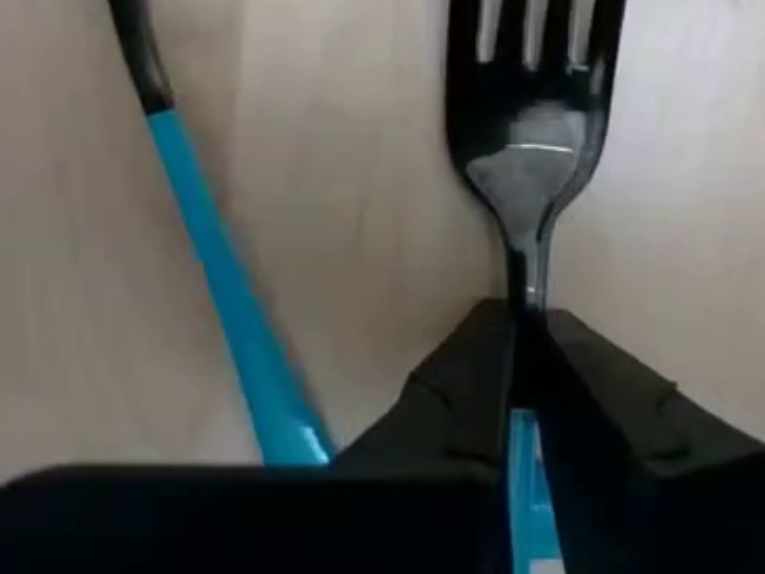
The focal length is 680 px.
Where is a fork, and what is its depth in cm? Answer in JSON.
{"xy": [527, 109], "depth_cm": 9.8}
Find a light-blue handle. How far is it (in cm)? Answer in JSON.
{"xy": [283, 420], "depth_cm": 10.0}
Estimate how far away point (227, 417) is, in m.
0.10
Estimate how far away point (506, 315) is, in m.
0.10
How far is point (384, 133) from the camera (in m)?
0.10
